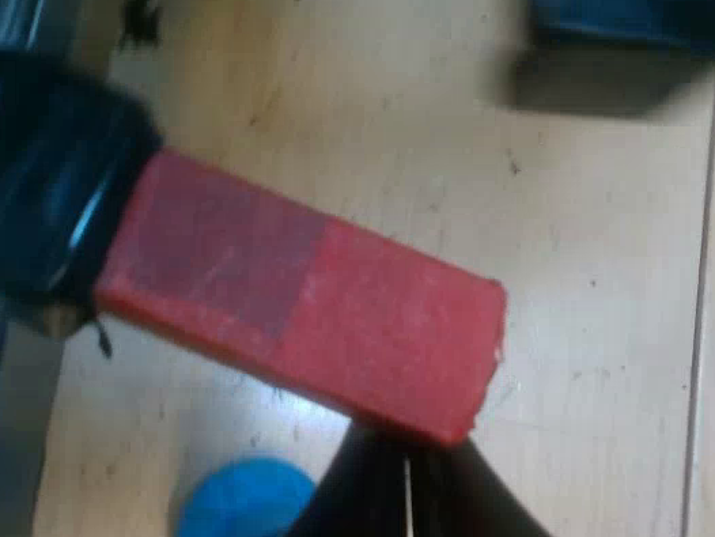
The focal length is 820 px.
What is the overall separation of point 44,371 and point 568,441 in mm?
183

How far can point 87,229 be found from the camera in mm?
97

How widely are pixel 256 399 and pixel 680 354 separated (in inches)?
6.47

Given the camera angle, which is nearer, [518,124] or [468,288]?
[468,288]

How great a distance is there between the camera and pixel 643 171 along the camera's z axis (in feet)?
1.089

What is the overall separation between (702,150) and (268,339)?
11.54 inches

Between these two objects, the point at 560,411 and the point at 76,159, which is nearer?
the point at 76,159

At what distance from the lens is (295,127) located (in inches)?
12.06

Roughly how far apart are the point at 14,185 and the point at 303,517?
0.051 metres

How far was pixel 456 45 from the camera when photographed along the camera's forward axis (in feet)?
1.071

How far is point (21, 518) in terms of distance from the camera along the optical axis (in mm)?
243

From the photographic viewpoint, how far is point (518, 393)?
303 millimetres

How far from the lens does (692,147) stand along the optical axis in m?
0.339

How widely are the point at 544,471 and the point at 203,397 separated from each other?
0.412 ft

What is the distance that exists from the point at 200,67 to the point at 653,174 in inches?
7.18

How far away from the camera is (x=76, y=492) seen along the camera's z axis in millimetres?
268

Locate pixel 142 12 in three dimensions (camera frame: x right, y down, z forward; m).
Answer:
(-0.078, -0.092, 0.303)

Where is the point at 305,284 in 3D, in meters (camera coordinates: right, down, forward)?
(-0.006, 0.002, 0.097)

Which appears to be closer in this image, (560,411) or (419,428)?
(419,428)

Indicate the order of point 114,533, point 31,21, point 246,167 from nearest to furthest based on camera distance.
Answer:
point 31,21, point 114,533, point 246,167

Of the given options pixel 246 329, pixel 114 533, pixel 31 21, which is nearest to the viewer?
pixel 246 329

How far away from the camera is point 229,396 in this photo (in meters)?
0.283

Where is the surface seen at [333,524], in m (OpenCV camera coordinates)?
(-0.002, 0.026, 0.084)
